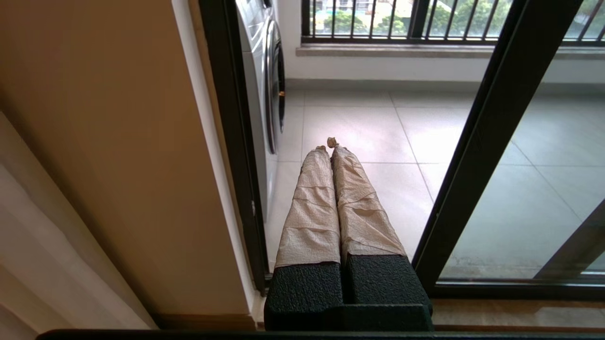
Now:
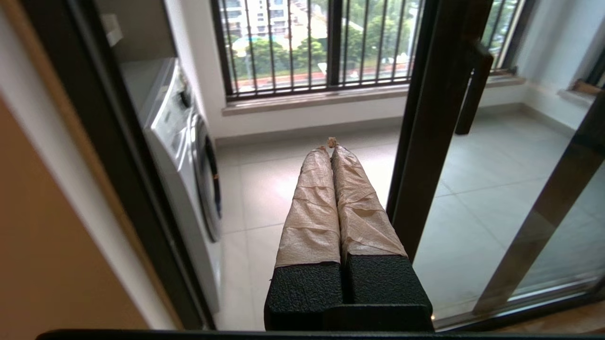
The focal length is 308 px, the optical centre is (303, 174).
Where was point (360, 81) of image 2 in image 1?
[445, 37]
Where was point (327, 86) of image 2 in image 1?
[408, 37]
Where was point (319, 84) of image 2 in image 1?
[399, 35]
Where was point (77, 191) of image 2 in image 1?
out of view
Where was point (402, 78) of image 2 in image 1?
[494, 38]
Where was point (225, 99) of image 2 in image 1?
[301, 39]
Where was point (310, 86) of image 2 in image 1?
[389, 36]
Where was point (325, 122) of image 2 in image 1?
[399, 76]
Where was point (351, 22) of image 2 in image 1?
out of view
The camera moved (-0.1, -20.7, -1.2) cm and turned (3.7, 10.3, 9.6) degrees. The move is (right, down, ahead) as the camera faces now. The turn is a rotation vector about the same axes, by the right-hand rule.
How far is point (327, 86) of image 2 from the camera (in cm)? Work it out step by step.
Match in image 1: (408, 37)
Lens distortion: small
Without the rotation = (408, 37) rotated by (-3.7, -10.3, -9.6) degrees = (327, 55)
Shift in y = 55 − 86 = -31 px
Pixels from centre = 55 − 174 = -119 px
Depth = (focal length × move down − pixels from centre × move ahead) / shift = (308 × (-20.7) − (-119) × (-1.2)) / (-31) = (-6375.6 − 142.8) / (-31) = -6518.4 / (-31) = 210.3 cm
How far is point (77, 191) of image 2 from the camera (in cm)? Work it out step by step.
Match in image 1: out of view, so can't triangulate
Depth by eye ≈ 34.3 cm
